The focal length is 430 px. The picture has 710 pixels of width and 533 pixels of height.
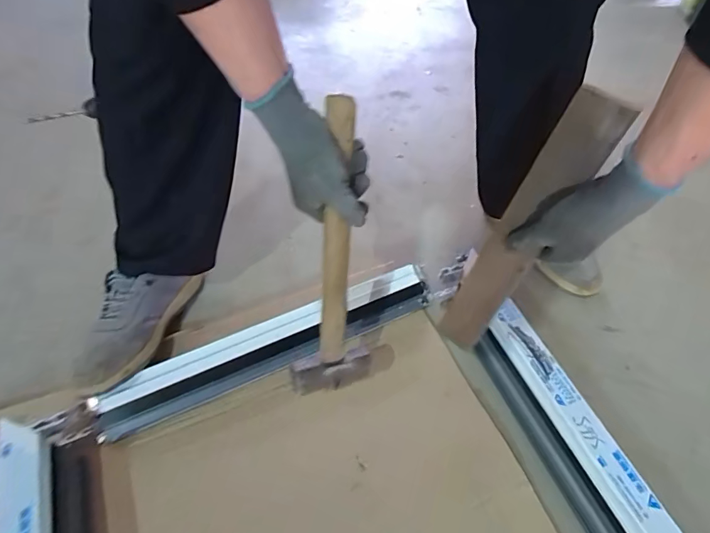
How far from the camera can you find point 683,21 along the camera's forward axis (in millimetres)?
1624

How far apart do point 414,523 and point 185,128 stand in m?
0.608

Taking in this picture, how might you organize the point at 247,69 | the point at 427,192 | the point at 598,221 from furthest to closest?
the point at 427,192 → the point at 598,221 → the point at 247,69

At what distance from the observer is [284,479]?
65.8cm

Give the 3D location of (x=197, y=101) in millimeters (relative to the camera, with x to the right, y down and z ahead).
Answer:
(-195, -205, 530)

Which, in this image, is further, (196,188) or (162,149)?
(196,188)

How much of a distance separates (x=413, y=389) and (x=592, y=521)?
0.937 ft

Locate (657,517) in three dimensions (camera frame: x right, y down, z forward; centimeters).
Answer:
(35.3, 29.3, 49.1)

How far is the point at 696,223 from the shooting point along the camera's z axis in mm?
1050

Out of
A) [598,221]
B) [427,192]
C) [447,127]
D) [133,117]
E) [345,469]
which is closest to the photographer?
[598,221]

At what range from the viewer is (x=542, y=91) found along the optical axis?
570 millimetres

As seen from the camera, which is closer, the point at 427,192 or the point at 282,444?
the point at 282,444

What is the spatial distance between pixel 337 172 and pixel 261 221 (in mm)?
601

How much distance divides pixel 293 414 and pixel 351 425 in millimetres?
94

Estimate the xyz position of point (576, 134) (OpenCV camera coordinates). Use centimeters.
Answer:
(22.5, -13.4, 42.5)

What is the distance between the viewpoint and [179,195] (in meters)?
0.590

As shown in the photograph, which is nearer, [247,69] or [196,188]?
[247,69]

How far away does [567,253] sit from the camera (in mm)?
462

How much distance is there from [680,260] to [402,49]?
1.030 metres

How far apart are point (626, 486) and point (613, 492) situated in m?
0.019

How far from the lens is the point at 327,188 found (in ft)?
1.439

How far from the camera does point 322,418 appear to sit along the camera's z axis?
0.688m

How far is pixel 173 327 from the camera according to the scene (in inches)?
28.72
